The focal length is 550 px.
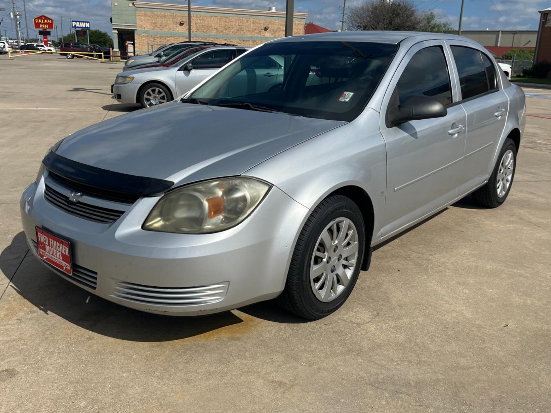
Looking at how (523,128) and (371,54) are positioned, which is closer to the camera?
(371,54)

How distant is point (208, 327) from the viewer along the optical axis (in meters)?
3.19

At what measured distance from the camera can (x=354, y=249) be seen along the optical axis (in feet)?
11.1

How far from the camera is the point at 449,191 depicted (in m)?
4.41

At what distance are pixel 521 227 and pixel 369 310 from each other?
7.98ft

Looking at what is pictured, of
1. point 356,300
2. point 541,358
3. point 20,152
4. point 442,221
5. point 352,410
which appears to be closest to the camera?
point 352,410

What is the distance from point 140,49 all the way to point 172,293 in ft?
182

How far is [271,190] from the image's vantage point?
9.05ft

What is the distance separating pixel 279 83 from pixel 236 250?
1816 mm

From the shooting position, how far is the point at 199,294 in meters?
2.69

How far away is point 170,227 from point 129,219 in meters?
0.21

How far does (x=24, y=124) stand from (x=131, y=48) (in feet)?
147

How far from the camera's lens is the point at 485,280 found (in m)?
3.95

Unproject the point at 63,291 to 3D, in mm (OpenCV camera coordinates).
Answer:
(-1377, 553, 3555)

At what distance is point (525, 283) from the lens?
3920 millimetres

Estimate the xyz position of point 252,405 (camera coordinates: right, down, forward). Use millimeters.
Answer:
(-105, 920, 2534)

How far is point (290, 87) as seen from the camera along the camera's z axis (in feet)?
13.0

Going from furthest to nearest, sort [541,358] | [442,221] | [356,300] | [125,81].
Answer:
[125,81]
[442,221]
[356,300]
[541,358]

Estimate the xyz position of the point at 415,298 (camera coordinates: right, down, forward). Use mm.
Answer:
(925, 612, 3623)

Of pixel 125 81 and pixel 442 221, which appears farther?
pixel 125 81

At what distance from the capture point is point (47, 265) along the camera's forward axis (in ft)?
10.2

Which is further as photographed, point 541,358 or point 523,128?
point 523,128

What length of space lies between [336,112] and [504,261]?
1.93 meters
